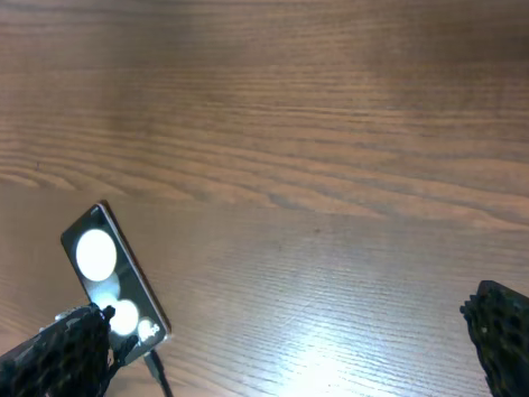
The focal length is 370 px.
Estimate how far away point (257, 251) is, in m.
0.34
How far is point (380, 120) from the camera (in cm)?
30.6
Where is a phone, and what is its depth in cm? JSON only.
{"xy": [113, 280], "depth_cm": 38.2}
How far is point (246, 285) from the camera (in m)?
0.34
